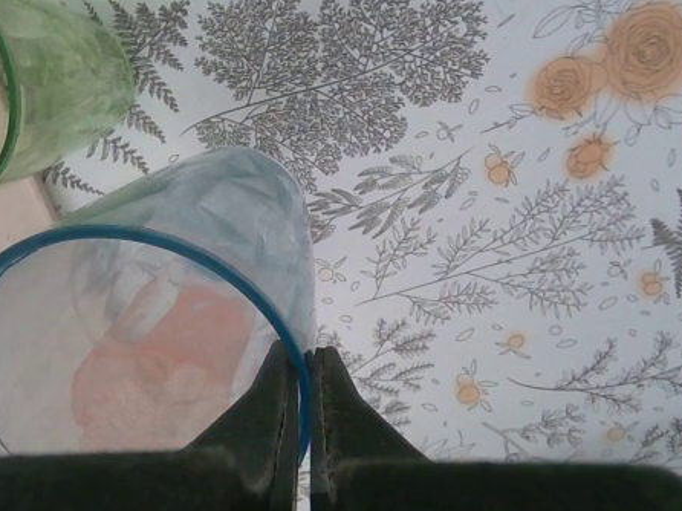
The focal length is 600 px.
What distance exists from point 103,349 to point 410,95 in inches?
7.96

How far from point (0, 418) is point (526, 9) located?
282 mm

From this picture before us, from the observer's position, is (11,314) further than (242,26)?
No

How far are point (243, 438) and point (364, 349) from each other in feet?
0.885

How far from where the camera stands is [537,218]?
0.327m

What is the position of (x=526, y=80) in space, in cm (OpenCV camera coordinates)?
(9.3, -8.7, 30.7)

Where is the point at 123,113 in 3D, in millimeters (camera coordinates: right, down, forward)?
(-111, -72, 305)

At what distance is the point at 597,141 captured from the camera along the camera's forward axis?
1.034 ft

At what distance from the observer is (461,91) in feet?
1.015

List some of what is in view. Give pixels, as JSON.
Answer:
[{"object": "pale blue glass", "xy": [224, 207]}]

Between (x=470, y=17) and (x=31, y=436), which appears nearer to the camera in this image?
(x=31, y=436)

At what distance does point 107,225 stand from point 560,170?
0.259m

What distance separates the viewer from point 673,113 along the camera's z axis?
31.1 centimetres

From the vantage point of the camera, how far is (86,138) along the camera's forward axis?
0.259 m

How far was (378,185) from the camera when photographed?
0.324 metres

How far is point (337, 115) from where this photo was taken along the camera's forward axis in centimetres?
31.4

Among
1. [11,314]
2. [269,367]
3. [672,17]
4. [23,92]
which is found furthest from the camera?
[672,17]

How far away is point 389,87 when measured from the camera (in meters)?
0.310
